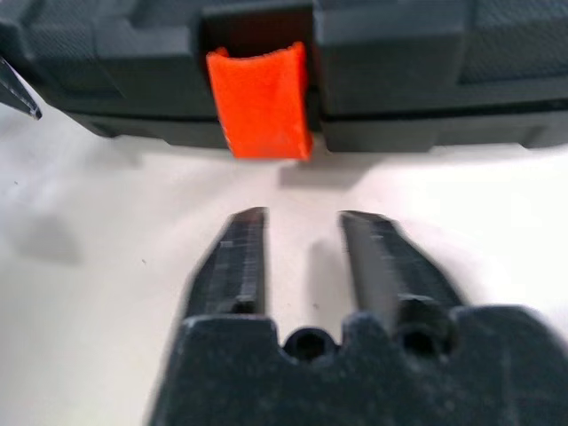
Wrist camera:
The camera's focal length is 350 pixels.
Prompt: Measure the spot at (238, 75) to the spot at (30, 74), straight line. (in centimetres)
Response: 8.2 centimetres

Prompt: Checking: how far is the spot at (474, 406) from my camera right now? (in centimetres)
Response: 4.8 centimetres

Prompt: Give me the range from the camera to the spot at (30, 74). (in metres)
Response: 0.119 metres

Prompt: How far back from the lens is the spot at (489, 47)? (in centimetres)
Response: 8.1 centimetres

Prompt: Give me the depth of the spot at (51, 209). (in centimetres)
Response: 15.4 centimetres

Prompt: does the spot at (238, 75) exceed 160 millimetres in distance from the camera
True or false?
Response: false

